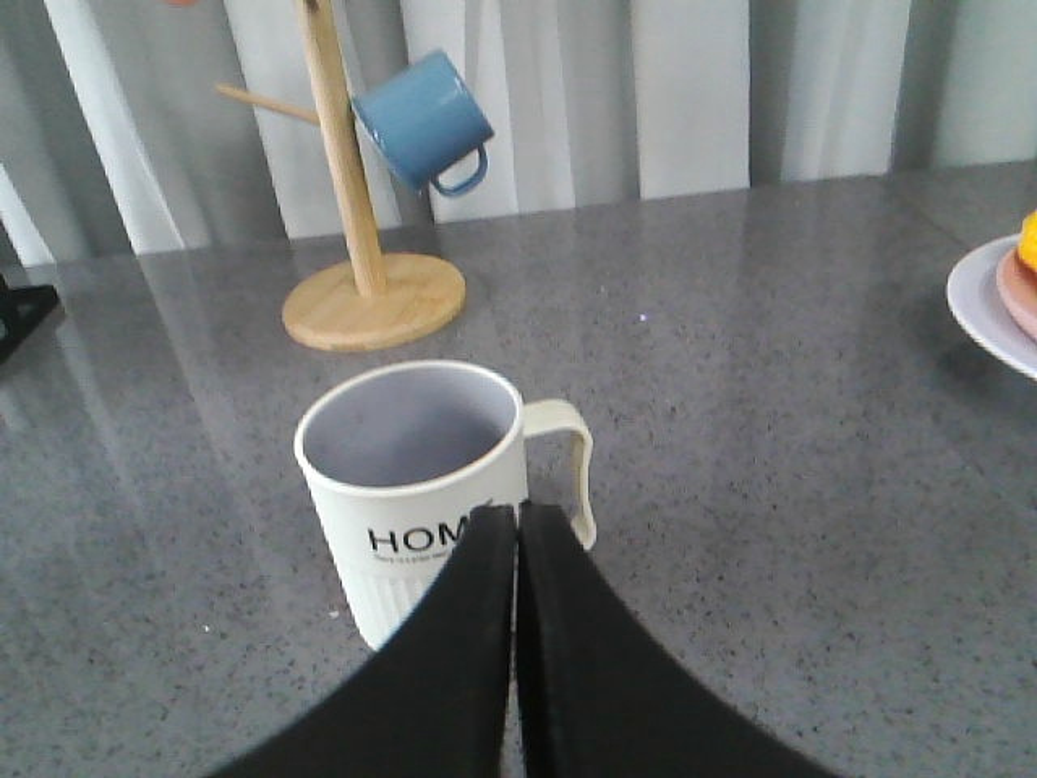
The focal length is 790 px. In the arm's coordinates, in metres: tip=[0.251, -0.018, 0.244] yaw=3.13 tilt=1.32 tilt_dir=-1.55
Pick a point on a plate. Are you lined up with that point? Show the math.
Plate: pixel (987, 307)
Spot straight below the gripper: below the picture
Gap right in the picture ≈ 0.231 m
Gap up in the picture ≈ 0.288 m
Picture right, in the arm's axes = (cos(yaw), sin(yaw)) = (cos(3.13), sin(3.13)) = (-1.000, 0.012)
Picture up, in the arm's axes = (-sin(yaw), cos(yaw)) = (-0.012, -1.000)
Move = gap right × picture right + gap up × picture up = 0.231 × (-1.000, 0.012) + 0.288 × (-0.012, -1.000) = (-0.234, -0.285) m
Goal = tip + move = (0.251, -0.018) + (-0.234, -0.285) = (0.017, -0.303) m
Length of the move = √((-0.234)² + (-0.285)²) = 0.369 m
Lined up (within 0.02 m)? 0.369 ≥ 0.02, so no
